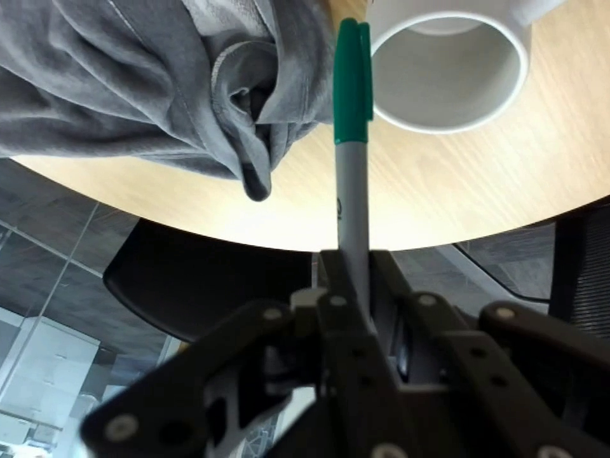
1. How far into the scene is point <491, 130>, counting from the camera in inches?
Its depth is about 17.1 inches.
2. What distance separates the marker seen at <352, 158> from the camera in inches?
I'd say 6.8 inches.
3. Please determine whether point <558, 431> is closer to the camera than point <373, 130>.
Yes.
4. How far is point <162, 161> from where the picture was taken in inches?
Roughly 19.0 inches.
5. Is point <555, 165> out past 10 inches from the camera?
Yes.
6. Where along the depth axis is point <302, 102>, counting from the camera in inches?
Depth: 14.9 inches.
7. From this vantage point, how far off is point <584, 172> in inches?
It's roughly 18.1 inches from the lens.
